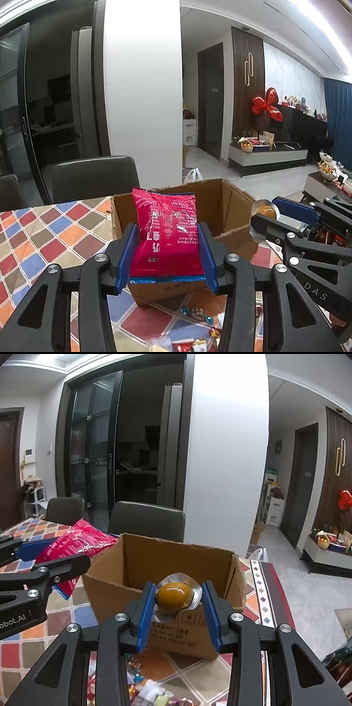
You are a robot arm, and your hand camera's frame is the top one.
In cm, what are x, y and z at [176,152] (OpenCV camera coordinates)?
(0.9, -20.2, 141.0)

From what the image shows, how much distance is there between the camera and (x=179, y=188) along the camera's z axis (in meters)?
0.318

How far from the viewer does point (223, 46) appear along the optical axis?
1965mm

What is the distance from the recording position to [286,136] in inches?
103.41

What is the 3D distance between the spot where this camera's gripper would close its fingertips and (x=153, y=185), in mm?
1360

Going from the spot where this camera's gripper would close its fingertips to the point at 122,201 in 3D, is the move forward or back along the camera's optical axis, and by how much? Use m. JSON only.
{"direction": "forward", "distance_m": 0.159}

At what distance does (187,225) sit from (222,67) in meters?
2.928

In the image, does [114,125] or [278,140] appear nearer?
[114,125]

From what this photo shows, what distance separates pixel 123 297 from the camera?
23.6cm

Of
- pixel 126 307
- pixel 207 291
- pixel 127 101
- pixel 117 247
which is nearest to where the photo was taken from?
pixel 117 247

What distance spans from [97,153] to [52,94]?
97.50 inches

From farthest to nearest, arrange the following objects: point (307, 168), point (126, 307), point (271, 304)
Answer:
point (307, 168) > point (126, 307) > point (271, 304)

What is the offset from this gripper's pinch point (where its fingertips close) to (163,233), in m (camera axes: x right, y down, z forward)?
(0.000, -0.004, -0.023)

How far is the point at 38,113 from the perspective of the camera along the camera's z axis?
7.659ft

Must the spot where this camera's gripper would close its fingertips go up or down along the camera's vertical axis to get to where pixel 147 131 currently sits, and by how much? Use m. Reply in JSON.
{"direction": "up", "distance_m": 0.386}

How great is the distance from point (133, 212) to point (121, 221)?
2.9cm

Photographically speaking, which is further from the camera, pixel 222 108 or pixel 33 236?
pixel 222 108

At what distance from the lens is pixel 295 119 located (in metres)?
2.511

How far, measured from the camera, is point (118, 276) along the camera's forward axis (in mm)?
65

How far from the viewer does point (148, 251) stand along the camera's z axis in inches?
3.82

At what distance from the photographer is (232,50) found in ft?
5.952

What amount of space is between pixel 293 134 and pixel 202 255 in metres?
3.581

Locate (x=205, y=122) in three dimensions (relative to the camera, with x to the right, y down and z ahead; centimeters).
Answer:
(61.7, -110.8, 331.3)

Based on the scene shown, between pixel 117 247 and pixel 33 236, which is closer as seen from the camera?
pixel 117 247

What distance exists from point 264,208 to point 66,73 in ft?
11.830

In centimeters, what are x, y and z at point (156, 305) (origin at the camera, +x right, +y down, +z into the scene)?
(-3.2, 22.9, 22.8)

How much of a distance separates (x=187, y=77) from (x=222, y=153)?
2.059 meters
